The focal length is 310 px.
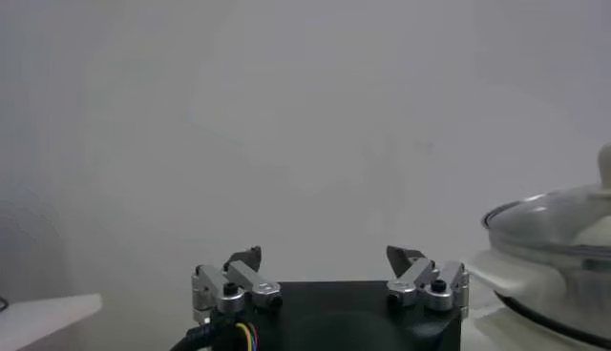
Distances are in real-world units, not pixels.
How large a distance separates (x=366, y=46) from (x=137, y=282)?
24.78 inches

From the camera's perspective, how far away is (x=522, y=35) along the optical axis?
0.59 metres

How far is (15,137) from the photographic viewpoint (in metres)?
0.59

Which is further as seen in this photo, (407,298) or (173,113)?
(173,113)

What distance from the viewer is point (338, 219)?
1.975ft

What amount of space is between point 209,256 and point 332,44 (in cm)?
46.7

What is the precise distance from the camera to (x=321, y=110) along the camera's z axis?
596mm

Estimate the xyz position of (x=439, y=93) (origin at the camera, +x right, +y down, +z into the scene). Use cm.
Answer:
(25.1, -16.1, 59.7)

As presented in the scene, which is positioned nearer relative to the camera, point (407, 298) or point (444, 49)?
point (407, 298)

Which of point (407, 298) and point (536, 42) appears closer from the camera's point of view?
point (407, 298)

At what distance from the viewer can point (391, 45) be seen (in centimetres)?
59.4

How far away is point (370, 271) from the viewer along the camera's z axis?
604 mm

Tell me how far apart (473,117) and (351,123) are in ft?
0.77

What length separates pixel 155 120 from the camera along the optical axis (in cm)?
59.2

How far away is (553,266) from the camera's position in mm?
234

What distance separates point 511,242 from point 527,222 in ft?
0.48

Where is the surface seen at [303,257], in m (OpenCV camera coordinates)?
(-0.010, 0.151, 0.603)
